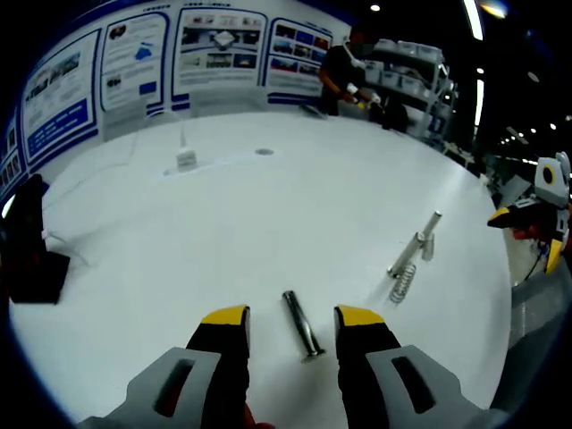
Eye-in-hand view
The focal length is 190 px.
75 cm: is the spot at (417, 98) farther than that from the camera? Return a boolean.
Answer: True
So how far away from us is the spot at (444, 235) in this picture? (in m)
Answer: 0.247 m
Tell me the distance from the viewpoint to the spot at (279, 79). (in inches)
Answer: 70.1 in
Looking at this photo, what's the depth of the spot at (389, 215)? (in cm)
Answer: 26.6 cm
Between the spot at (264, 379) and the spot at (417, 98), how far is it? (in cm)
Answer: 252.3 cm
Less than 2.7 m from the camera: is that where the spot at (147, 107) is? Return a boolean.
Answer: True
